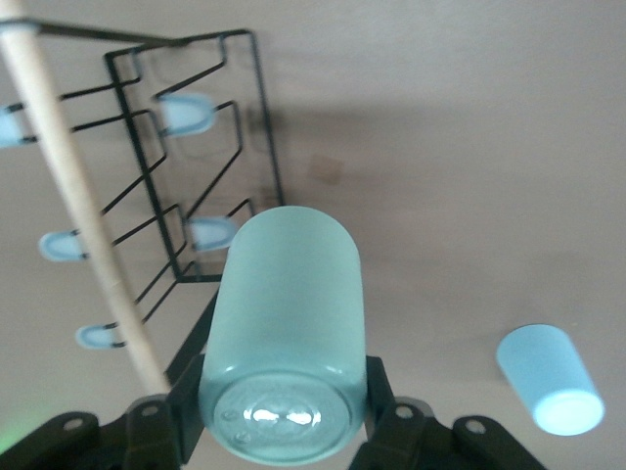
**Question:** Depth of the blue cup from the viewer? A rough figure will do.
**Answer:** approx. 34 cm

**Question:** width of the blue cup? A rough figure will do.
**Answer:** approx. 7 cm

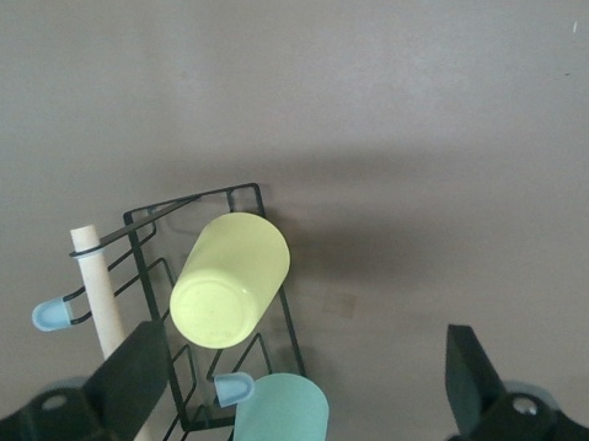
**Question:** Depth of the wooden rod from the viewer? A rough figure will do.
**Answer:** approx. 28 cm

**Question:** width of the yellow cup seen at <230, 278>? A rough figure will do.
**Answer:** approx. 6 cm

